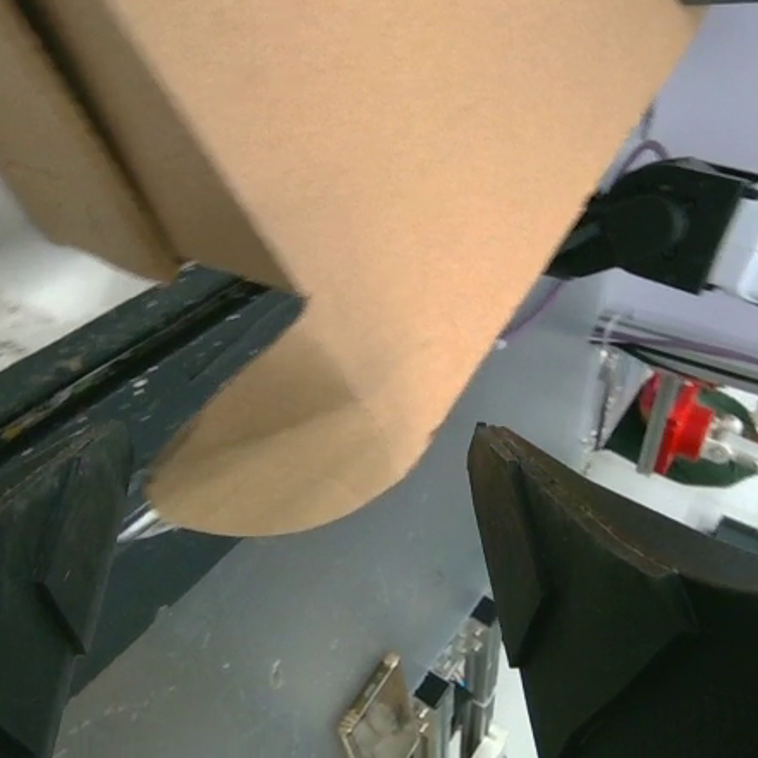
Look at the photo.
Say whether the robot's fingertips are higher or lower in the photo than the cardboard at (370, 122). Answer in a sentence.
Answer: The robot's fingertips are lower in the photo.
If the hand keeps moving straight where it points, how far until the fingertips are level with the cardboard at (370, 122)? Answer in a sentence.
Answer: Only counting the approach direction, the cardboard at (370, 122) is forward of the fingertip plane by 2.2 inches.
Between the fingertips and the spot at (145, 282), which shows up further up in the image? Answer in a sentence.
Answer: In the image, the spot at (145, 282) appears further up.
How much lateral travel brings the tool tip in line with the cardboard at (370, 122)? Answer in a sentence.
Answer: The lateral shift required before the jaws line up with the cardboard at (370, 122) is 0.6 inches right.
